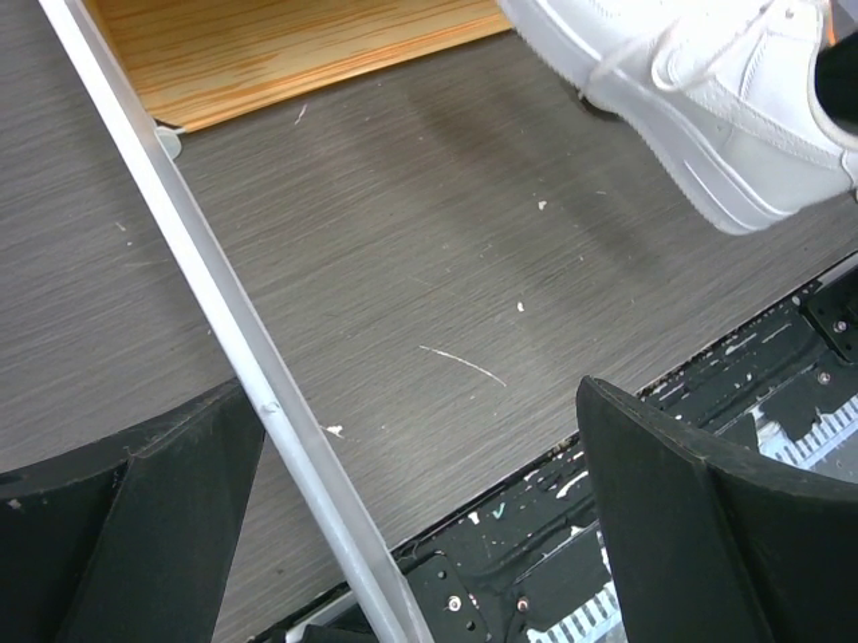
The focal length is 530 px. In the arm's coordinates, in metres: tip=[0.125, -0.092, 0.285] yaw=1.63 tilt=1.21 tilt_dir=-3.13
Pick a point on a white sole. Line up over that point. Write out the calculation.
White sole: pixel (716, 190)
Where the gripper would land: (373, 456)
Offset right in the image ≈ 0.225 m
Offset up in the image ≈ 0.176 m
Image right, in the arm's axes = (cos(yaw), sin(yaw)) = (cos(1.63), sin(1.63)) = (-0.059, 0.998)
Image up, in the arm's axes = (-sin(yaw), cos(yaw)) = (-0.998, -0.059)
Move = offset right * image right + offset up * image up = 0.225 * (-0.059, 0.998) + 0.176 * (-0.998, -0.059) = (-0.189, 0.214) m
Target = tip + move = (0.125, -0.092) + (-0.189, 0.214) = (-0.064, 0.122) m
Distance to move = sqrt((-0.189)^2 + 0.214^2) = 0.286 m
Lined up before the move (within 0.02 m)? 0.286 >= 0.02, so no
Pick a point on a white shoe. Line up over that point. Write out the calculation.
White shoe: pixel (711, 77)
Where the gripper would land: (373, 456)
Offset right in the image ≈ 0.178 m
Offset up in the image ≈ 0.205 m
Image right, in the arm's axes = (cos(yaw), sin(yaw)) = (cos(1.63), sin(1.63)) = (-0.059, 0.998)
Image up, in the arm's axes = (-sin(yaw), cos(yaw)) = (-0.998, -0.059)
Move = offset right * image right + offset up * image up = 0.178 * (-0.059, 0.998) + 0.205 * (-0.998, -0.059) = (-0.215, 0.166) m
Target = tip + move = (0.125, -0.092) + (-0.215, 0.166) = (-0.090, 0.074) m
Distance to move = sqrt((-0.215)^2 + 0.166^2) = 0.272 m
Lined up before the move (within 0.02 m)? 0.272 >= 0.02, so no
